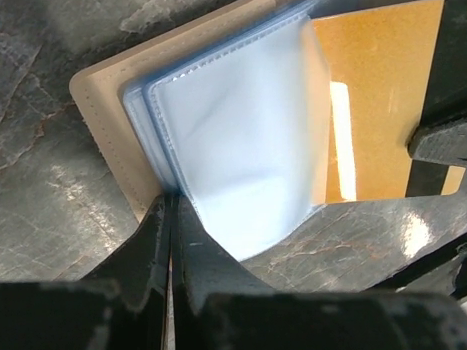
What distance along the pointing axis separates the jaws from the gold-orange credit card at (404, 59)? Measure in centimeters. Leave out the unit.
2.0

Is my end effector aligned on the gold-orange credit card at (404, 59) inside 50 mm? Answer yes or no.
no

